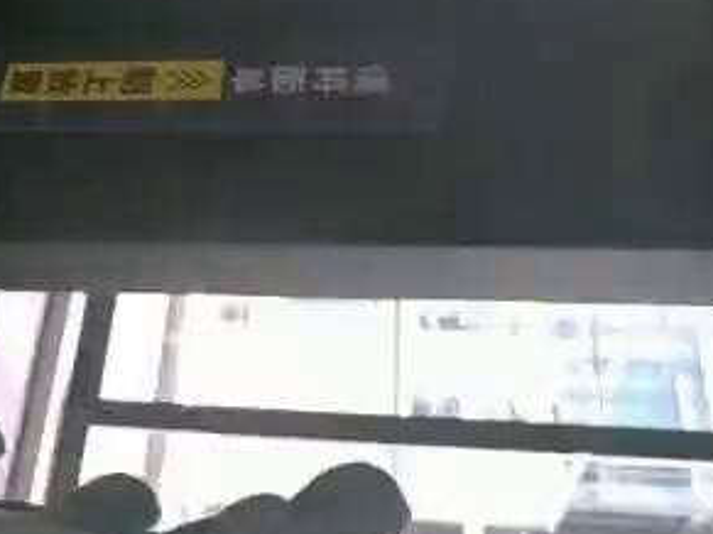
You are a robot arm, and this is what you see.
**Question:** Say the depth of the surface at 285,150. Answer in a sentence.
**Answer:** The surface at 285,150 lies at roughly 397 millimeters from the camera.

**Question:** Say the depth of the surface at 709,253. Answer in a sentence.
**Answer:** The surface at 709,253 lies at roughly 371 millimeters from the camera.

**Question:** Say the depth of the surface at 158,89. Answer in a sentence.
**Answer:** The surface at 158,89 lies at roughly 415 millimeters from the camera.

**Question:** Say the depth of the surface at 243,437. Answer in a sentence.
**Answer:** The surface at 243,437 lies at roughly 3073 millimeters from the camera.

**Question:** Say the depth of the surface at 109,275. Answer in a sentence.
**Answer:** The surface at 109,275 lies at roughly 396 millimeters from the camera.

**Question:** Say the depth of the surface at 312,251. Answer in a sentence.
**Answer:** The surface at 312,251 lies at roughly 378 millimeters from the camera.

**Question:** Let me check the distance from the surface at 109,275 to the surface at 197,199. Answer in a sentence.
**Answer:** In the real scene, the surface at 109,275 and the surface at 197,199 are separated by 46 millimeters, point to point.

